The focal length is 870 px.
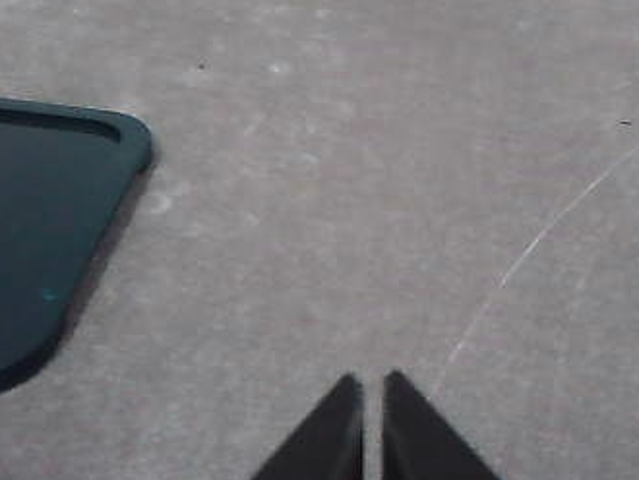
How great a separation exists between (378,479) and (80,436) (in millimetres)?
86

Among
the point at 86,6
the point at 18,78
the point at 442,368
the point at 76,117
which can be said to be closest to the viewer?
the point at 442,368

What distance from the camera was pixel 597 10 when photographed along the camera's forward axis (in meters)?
0.58

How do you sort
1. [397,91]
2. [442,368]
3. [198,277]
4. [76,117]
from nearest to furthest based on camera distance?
1. [442,368]
2. [198,277]
3. [76,117]
4. [397,91]

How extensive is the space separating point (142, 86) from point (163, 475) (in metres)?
0.23

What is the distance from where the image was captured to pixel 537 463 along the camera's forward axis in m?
0.26

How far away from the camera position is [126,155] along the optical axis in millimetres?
365

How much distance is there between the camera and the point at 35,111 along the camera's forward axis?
0.39 meters

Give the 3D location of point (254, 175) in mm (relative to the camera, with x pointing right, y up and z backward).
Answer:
(-28, 28, -374)

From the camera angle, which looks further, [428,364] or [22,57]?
[22,57]

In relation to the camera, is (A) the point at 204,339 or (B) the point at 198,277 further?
(B) the point at 198,277

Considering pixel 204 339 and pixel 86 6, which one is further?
pixel 86 6

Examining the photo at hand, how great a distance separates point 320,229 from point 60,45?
0.20 metres

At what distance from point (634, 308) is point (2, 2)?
1.209 ft

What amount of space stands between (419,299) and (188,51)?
0.710 feet

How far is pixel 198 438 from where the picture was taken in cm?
26.0

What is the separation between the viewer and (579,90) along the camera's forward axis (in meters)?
0.48

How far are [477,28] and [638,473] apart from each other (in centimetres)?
33.6

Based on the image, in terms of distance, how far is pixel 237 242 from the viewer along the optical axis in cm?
33.6

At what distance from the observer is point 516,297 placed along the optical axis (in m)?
0.33

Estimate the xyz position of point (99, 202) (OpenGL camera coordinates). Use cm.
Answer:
(-8.4, 1.5, -33.9)

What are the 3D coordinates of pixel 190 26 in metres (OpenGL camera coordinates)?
(-0.072, 0.120, -0.488)

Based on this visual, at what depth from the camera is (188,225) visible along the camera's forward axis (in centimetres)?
34.2
